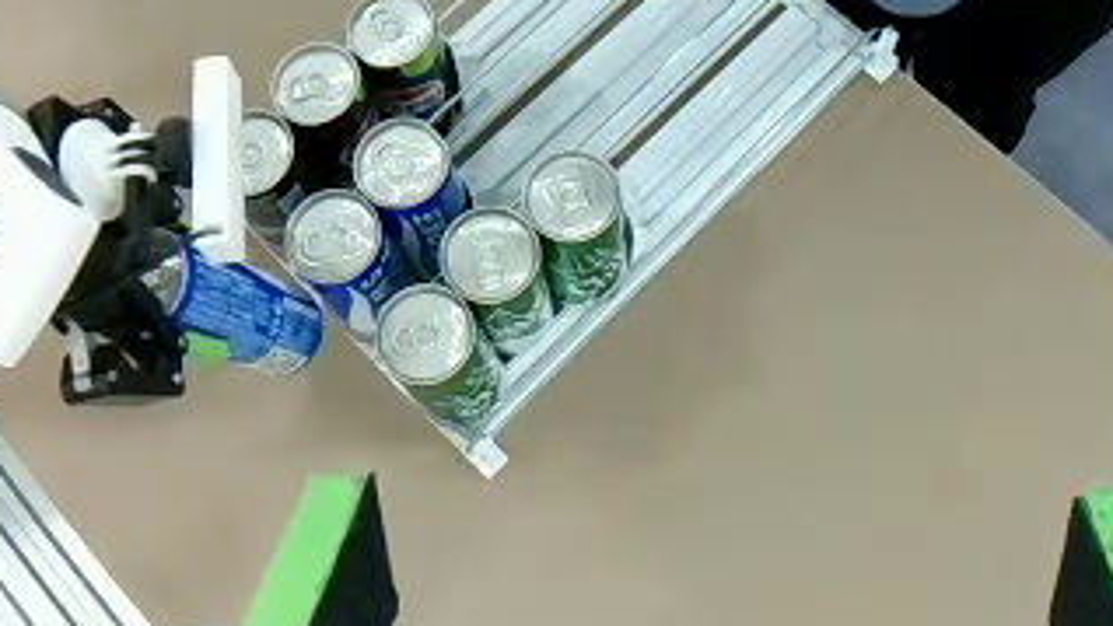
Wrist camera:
> Which direction, right or left, would a robot push the blue can @ (232, 309) to get it to the green beverage can @ (575, 204)?
A: right
B: left
A
> For reaching the green beverage can @ (575, 204), does the blue can @ (232, 309) go up or down in the picture?
A: up
B: down
A
> At a 9.6 cm opening, is the green beverage can @ (575, 204) too wide for the gripper fingers?
A: No
B: Yes
A
